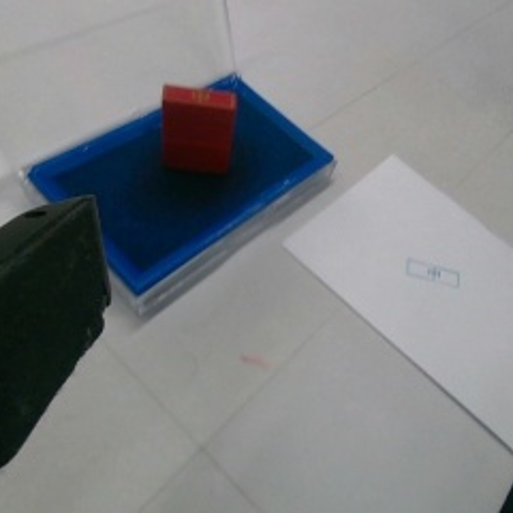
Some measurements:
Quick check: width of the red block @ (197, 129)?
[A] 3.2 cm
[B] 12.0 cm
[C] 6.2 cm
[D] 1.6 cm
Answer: [A] 3.2 cm
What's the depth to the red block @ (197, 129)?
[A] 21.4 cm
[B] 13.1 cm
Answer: [A] 21.4 cm
